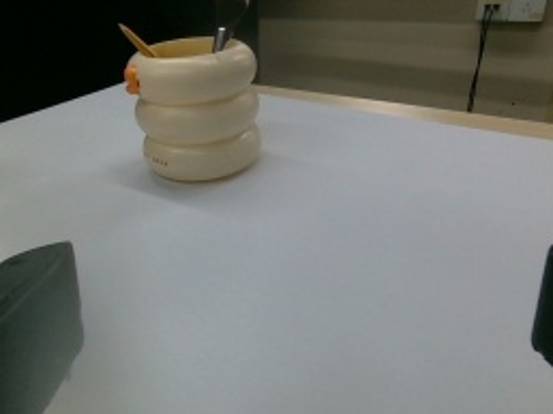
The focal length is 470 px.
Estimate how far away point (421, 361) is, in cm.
20.8
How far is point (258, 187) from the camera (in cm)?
36.7
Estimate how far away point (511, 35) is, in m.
1.300
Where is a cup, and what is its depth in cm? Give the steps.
Location: (196, 110)
Opposite edges: (136, 116), (257, 102)
Span in pixels = √((257 - 136)² + (116 - 102)²) = 122 px
Real span ≈ 9.7 cm
Depth = focal length · real span / span in pixels = 470 · 9.7 / 122 = 37.4 cm
